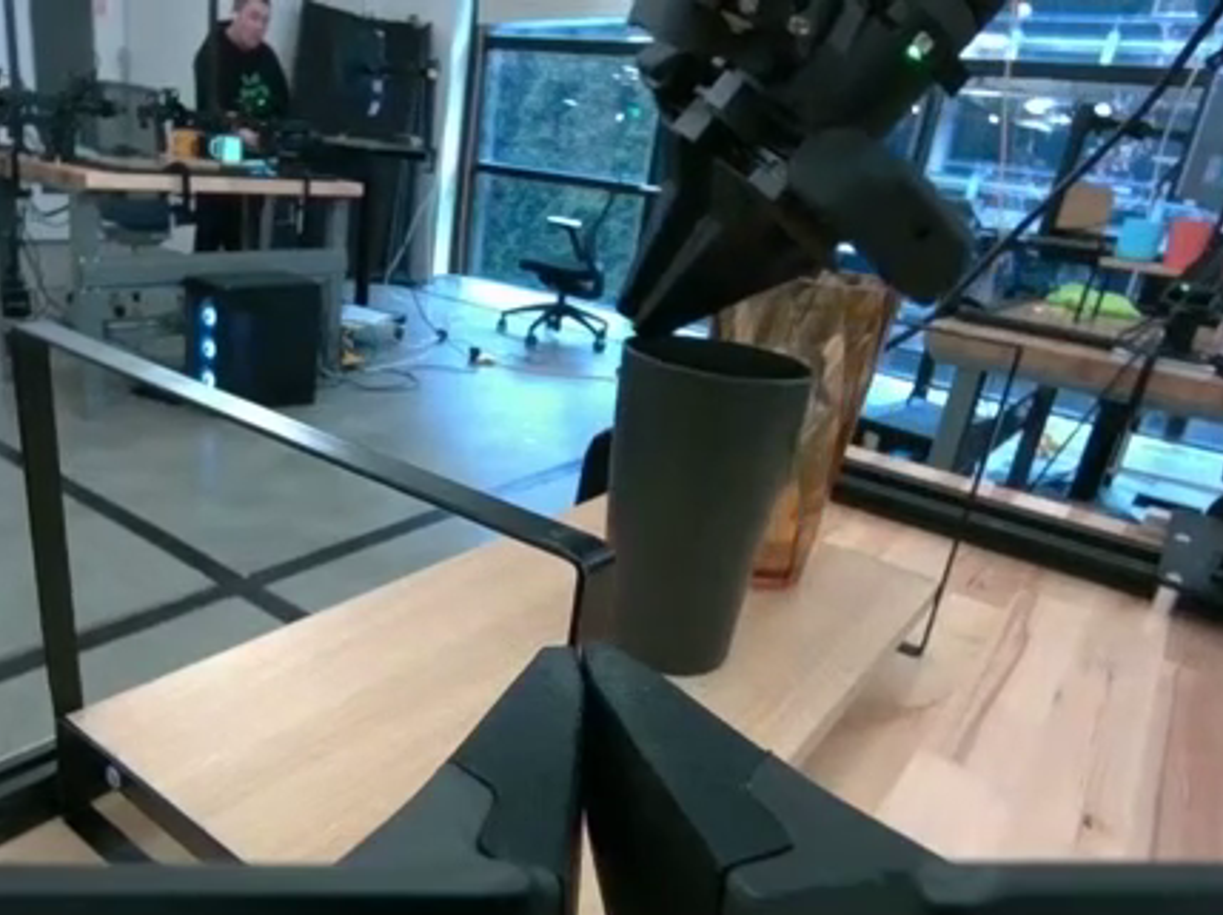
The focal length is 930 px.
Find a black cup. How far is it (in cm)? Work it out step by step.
Pixel: (711, 394)
Edges: (611, 488), (764, 522)
Size in the image = sqrt((764 - 611)**2 + (522 - 488)**2) = 157 px
Actual size ~ 6.1 cm
Depth = focal length * actual size / size in the image = 930 * 6.1 / 157 = 36.1 cm
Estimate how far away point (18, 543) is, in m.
2.388
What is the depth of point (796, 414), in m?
0.350
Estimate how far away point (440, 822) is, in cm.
6.4
